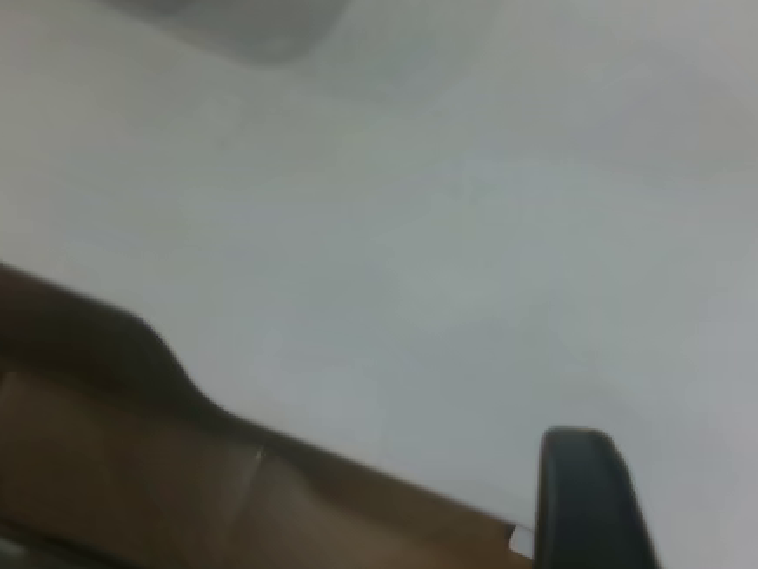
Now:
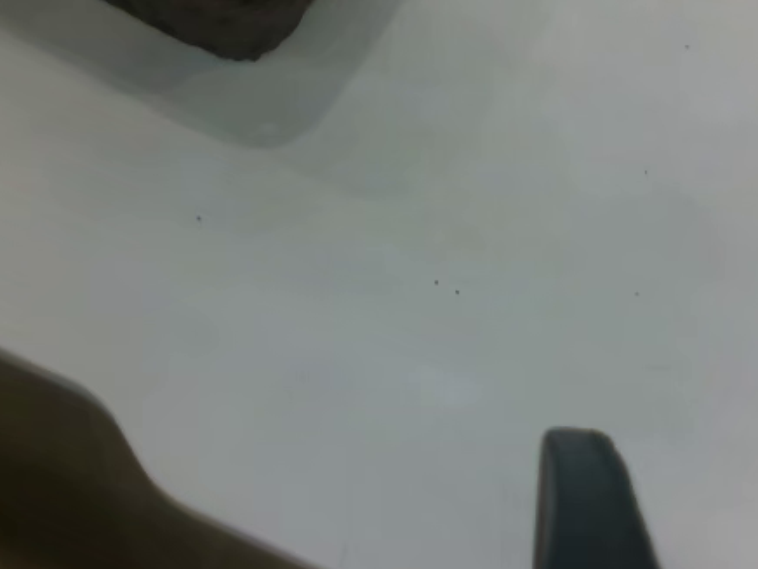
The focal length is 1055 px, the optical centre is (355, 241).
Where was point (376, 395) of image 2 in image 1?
[400, 301]
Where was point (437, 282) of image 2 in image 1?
[453, 187]
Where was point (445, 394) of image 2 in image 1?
[466, 295]
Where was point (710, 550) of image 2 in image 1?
[720, 424]
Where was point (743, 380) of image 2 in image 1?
[754, 260]
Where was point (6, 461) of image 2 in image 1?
[79, 315]
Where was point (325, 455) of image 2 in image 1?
[357, 360]
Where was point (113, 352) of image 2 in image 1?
[153, 277]
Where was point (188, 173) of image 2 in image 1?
[206, 95]
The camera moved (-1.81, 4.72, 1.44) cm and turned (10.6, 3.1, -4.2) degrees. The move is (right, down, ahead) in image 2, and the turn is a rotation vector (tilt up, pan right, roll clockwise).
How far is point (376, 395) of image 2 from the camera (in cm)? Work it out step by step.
Match in image 1: (400, 301)
Lens distortion: small
With the camera's turn undone = (400, 301) rotated by (-10.6, -3.1, 4.2) degrees = (331, 502)
Disparity in y = 502 - 395 = 107 px
Pixels from centre = 502 - 241 = 261 px
Depth = (focal length × move down - pixels from centre × move ahead) / disparity = (1055 × 4.72 - 261 × 1.44) / 107 = (4979.6 - 375.84) / 107 = 4603.76 / 107 = 43.0 cm
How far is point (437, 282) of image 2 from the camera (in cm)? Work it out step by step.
Match in image 1: (453, 187)
Lens distortion: small
With the camera's turn undone = (453, 187) rotated by (-10.6, -3.1, 4.2) degrees = (393, 388)
Disparity in y = 388 - 282 = 106 px
Pixels from centre = 388 - 241 = 147 px
Depth = (focal length × move down - pixels from centre × move ahead) / disparity = (1055 × 4.72 - 147 × 1.44) / 106 = (4979.6 - 211.68) / 106 = 4767.92 / 106 = 45.0 cm
